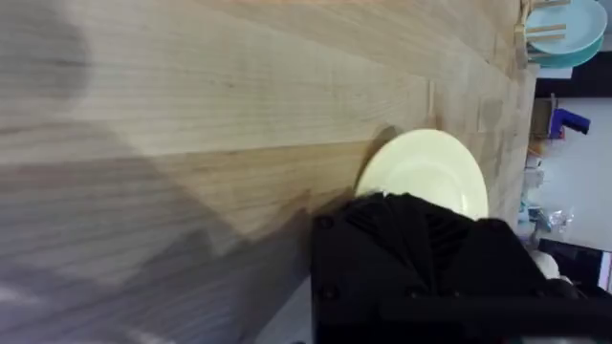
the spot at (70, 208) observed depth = 8.4 centimeters
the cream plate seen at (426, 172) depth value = 20.8 centimeters
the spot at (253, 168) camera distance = 13.3 centimeters
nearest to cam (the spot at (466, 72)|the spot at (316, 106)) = the spot at (316, 106)
